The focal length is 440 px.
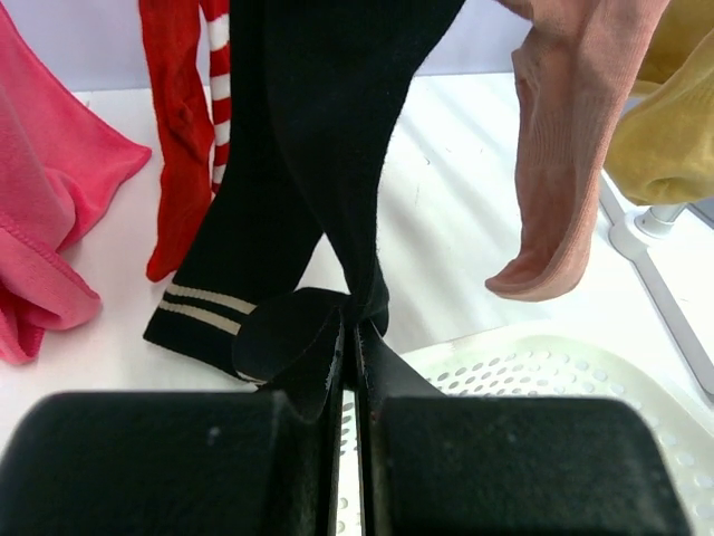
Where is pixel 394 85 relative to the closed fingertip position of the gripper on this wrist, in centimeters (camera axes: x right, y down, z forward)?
(1.5, -7.8, -0.8)

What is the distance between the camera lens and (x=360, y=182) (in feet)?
0.443

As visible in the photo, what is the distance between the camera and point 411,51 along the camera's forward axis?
0.466 feet

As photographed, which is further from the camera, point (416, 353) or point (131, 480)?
point (416, 353)

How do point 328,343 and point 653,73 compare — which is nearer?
point 328,343

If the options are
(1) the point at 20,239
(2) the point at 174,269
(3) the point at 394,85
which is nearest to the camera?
(3) the point at 394,85

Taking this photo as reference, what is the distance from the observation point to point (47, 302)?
24.8 centimetres

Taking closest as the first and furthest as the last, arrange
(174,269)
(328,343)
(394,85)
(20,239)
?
1. (328,343)
2. (394,85)
3. (20,239)
4. (174,269)

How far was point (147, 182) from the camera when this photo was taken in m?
0.409

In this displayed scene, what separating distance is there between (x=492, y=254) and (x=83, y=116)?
39.6 cm

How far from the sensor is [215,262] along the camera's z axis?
0.266 metres

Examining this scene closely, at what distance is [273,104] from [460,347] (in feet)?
0.502

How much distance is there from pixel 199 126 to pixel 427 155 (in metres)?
0.320

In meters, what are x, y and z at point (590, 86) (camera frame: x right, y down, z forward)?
(0.079, -0.063, 0.148)

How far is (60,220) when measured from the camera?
0.992ft

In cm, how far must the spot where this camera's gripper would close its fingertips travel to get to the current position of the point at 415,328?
20.5

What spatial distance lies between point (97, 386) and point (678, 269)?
1.641ft

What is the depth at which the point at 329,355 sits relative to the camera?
102mm

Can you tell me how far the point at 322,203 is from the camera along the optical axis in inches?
5.66

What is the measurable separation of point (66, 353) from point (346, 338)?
255 millimetres

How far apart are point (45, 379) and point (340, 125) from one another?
26.0 centimetres

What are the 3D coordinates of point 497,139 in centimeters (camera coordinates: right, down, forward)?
(18.0, -17.0, 56.5)

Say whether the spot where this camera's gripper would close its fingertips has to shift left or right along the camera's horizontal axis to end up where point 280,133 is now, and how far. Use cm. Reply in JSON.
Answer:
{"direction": "left", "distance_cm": 2.5}

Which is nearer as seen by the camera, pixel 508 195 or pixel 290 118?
pixel 290 118

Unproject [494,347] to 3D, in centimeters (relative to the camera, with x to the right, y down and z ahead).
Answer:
(7.6, 4.3, 24.3)

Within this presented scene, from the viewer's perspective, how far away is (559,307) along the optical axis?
0.386 metres

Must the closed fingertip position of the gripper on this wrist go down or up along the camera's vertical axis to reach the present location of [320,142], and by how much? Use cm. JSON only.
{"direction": "up", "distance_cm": 6.1}
